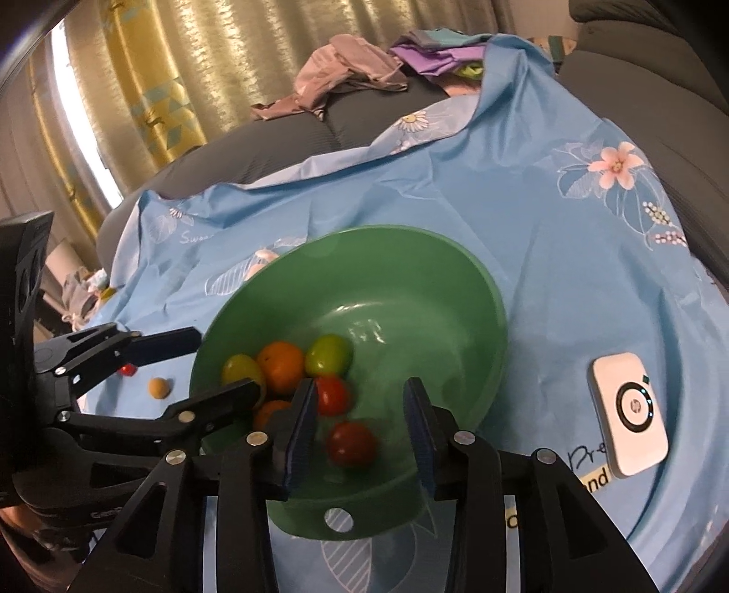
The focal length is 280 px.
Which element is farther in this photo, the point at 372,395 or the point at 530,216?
the point at 530,216

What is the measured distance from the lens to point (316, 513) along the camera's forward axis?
0.091 meters

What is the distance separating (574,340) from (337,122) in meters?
0.583

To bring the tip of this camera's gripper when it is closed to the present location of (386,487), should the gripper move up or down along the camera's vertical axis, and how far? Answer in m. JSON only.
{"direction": "down", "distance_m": 0.028}

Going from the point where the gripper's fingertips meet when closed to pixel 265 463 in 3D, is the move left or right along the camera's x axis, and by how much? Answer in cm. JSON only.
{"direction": "left", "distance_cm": 2.9}

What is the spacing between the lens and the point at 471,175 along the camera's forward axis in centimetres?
42.2

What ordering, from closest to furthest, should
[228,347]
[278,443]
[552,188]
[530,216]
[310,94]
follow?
[278,443] → [228,347] → [530,216] → [552,188] → [310,94]

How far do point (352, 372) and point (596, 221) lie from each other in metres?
0.385

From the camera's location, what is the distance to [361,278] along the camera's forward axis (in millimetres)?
245

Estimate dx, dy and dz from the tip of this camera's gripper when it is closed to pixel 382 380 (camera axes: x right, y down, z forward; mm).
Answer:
(14, 14, 77)

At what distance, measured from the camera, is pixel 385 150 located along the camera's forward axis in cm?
47.8

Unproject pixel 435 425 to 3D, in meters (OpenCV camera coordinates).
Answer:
(0.024, 0.037, 0.086)

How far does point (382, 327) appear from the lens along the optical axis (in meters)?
0.236

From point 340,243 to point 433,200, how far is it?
0.221m

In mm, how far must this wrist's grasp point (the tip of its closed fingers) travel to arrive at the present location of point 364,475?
73

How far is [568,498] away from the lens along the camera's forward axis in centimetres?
4.6

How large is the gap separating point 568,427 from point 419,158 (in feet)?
1.449

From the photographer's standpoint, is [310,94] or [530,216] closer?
[530,216]

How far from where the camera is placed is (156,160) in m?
0.772

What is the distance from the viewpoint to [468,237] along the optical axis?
30.7cm

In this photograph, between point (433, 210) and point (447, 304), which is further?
point (433, 210)

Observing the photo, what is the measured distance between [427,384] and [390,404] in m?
0.030

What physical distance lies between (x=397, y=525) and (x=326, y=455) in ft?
0.313

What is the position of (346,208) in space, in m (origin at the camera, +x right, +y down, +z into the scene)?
(-0.027, -0.165, 0.421)

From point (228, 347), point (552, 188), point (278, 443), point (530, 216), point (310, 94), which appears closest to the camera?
point (278, 443)

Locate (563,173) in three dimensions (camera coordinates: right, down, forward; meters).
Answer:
(0.345, -0.241, 0.346)

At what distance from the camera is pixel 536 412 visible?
157 mm
